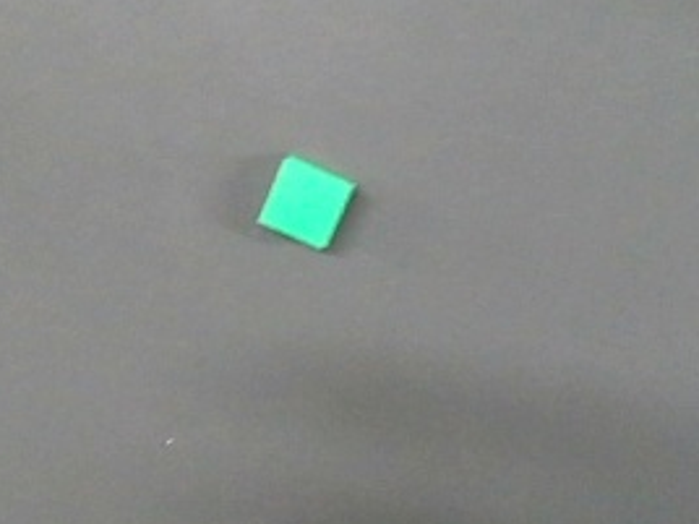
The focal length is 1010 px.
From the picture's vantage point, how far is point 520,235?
0.535m

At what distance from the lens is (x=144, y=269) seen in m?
0.535

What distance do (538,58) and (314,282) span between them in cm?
16.1

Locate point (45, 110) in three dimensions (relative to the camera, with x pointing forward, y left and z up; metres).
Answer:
(0.523, 0.157, 0.078)

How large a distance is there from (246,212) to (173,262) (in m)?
0.047

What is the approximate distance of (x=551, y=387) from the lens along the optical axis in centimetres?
54.6

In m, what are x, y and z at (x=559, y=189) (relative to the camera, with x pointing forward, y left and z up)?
(0.532, -0.108, 0.037)

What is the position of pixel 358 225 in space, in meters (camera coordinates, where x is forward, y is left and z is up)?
(0.533, -0.004, 0.018)

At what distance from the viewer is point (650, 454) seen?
553 mm

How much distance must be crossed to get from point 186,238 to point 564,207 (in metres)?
0.198

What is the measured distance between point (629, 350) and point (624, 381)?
0.017 meters

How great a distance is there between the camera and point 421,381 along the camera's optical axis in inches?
21.45

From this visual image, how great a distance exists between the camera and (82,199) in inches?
20.86

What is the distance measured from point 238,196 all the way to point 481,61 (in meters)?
0.141

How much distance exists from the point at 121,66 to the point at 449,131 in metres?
0.171

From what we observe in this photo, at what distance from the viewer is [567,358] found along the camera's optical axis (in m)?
0.545

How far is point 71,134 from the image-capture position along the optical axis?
0.525 m

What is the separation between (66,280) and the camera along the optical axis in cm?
53.5
